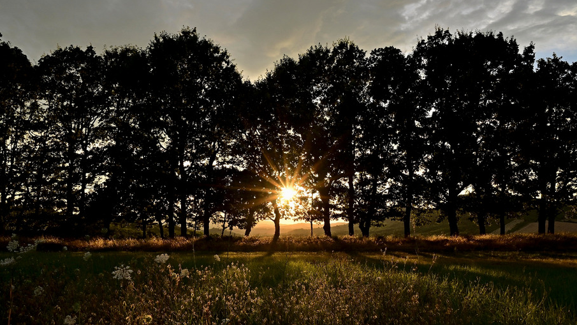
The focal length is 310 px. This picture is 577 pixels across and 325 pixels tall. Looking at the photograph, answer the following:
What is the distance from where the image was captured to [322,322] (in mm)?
3316

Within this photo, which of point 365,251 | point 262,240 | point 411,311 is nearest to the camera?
point 411,311

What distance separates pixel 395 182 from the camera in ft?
90.6

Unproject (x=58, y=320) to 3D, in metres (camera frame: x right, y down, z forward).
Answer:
(-2.28, 1.57, 3.06)

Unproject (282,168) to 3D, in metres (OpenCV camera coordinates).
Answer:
(-0.44, 0.54, 25.22)

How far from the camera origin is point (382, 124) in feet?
90.1

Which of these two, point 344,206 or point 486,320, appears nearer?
point 486,320

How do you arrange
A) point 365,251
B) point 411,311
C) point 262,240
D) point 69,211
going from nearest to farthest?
point 411,311 < point 365,251 < point 262,240 < point 69,211

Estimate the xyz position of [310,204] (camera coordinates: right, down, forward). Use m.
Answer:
(1.98, 3.72, 27.38)

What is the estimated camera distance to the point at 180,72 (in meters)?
27.1

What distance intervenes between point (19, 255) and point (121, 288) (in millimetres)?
1359

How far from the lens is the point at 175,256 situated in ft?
32.9

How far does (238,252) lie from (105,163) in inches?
687

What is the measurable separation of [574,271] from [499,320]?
32.3ft

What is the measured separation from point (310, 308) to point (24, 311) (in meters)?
3.07

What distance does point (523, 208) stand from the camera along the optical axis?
2790 centimetres

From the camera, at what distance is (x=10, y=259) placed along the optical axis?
3967 mm

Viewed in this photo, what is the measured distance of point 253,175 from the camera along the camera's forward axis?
2561cm

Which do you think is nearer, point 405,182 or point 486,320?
point 486,320

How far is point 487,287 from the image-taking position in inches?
220

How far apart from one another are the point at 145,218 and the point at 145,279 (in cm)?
2586

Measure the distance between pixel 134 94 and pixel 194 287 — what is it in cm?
2766

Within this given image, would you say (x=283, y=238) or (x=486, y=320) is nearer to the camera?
(x=486, y=320)
